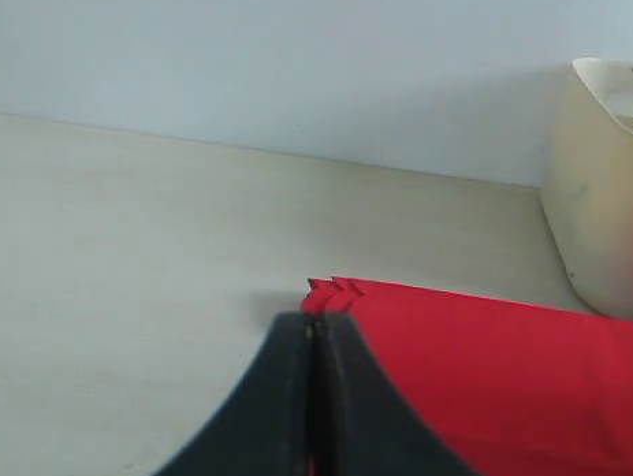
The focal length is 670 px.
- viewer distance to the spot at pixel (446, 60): 64 cm.
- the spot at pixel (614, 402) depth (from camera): 43 cm.
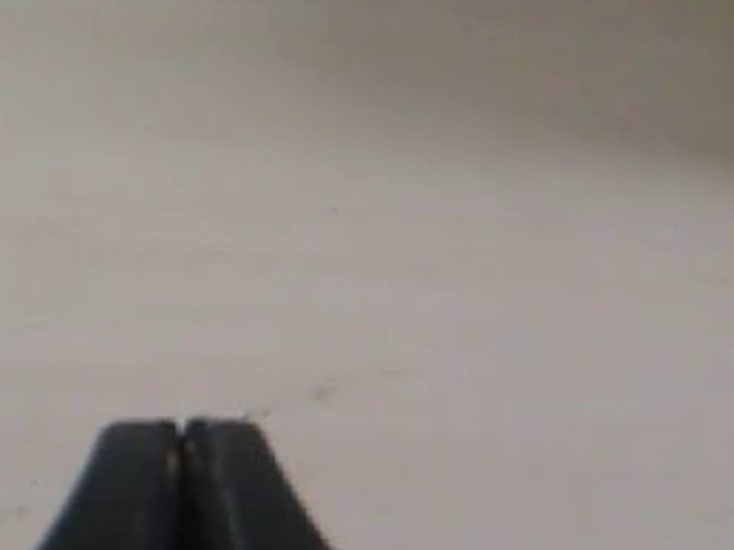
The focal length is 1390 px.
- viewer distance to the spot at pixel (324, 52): 57 cm.
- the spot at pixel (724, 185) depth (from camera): 51 cm.
